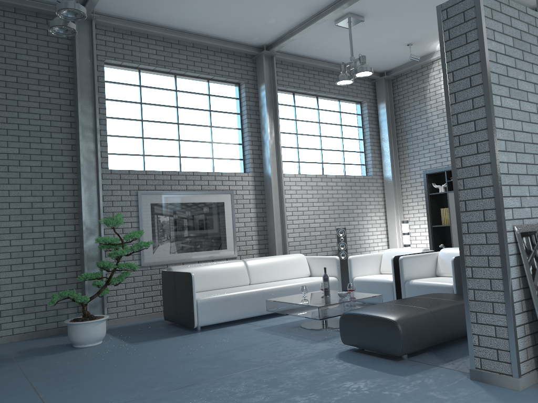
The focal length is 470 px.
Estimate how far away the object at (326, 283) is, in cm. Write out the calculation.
Edges: (324, 267), (327, 296)
Physical size ≈ 33.0 cm
Apparent size = sqrt((327 - 324)^2 + (296 - 267)^2) = 29 px
Depth = focal length * physical size / apparent size = 470 * 33.0 / 29 = 534.8 cm
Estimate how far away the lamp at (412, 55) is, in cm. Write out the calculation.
Edges: (407, 44), (417, 61)
Physical size ≈ 33.5 cm
Apparent size = sqrt((417 - 407)^2 + (61 - 44)^2) = 20 px
Depth = focal length * physical size / apparent size = 470 * 33.5 / 20 = 787.2 cm
